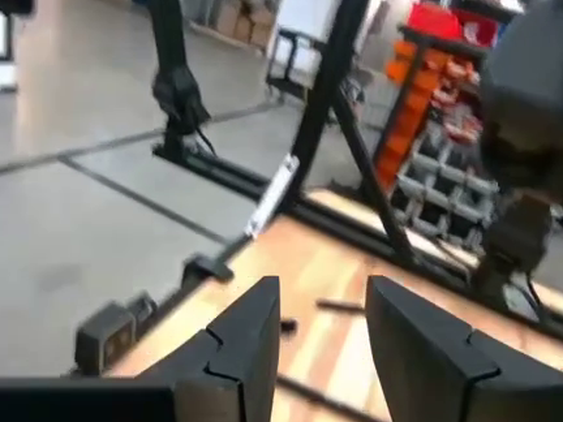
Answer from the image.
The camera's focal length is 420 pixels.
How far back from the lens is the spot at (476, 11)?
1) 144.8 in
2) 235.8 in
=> 1
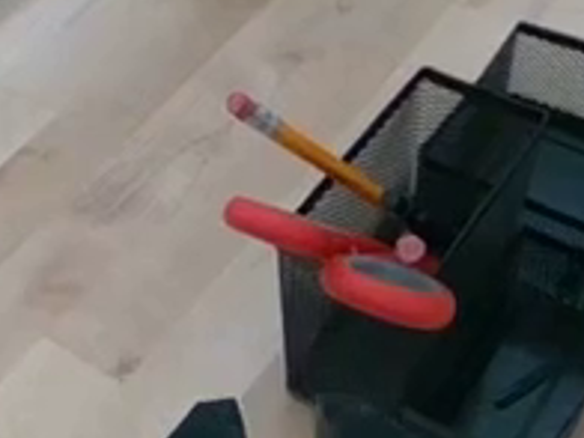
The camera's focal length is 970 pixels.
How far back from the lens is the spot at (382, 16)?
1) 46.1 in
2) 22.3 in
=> 2
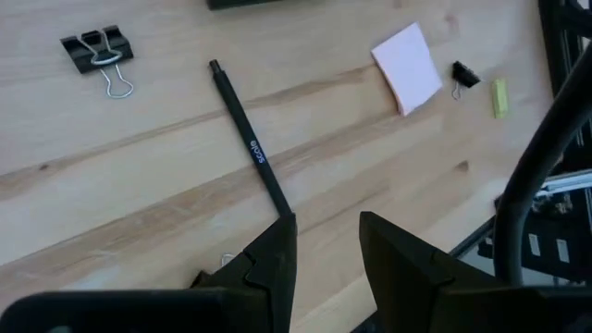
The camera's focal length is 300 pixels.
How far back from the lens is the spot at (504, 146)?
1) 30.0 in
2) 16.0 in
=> 2
